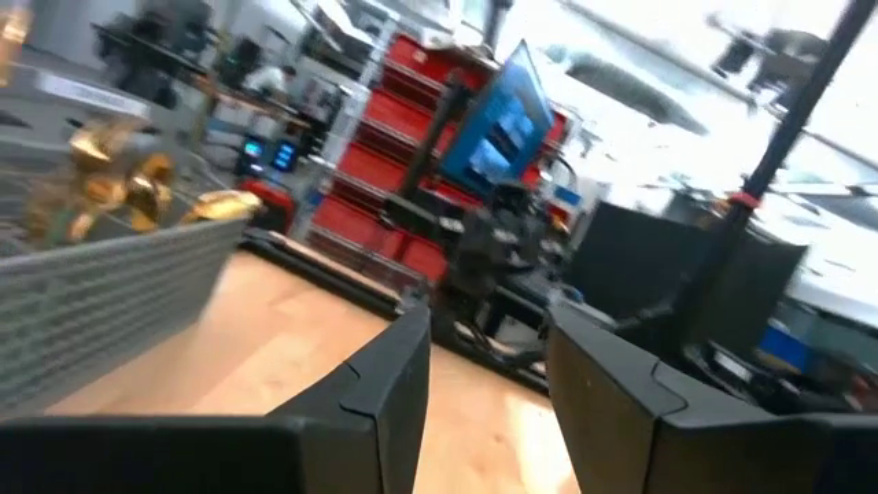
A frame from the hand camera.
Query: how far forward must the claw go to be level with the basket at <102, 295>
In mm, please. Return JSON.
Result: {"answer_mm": 173}
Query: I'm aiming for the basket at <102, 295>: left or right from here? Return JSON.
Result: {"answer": "left"}
